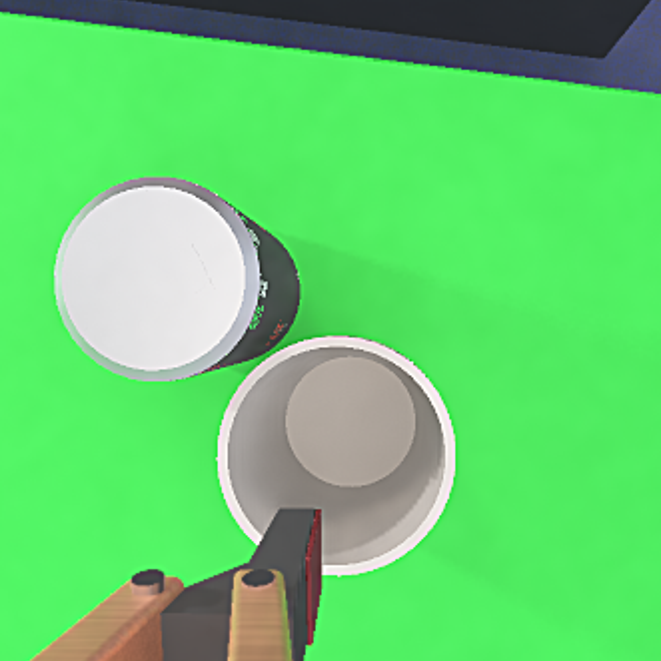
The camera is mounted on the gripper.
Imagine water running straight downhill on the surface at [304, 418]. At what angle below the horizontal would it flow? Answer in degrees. 0 deg.
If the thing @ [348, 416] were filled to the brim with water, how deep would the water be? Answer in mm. 94 millimeters.
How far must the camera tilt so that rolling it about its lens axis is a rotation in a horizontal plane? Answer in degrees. 4 deg.
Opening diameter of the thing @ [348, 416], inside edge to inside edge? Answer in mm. 75 millimeters.
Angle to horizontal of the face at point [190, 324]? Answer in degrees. 0 deg.
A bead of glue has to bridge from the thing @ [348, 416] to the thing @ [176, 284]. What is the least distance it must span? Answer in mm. 8 millimeters.
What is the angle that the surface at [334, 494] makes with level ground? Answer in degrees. 78 deg.
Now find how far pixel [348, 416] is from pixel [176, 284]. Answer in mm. 140 millimeters.
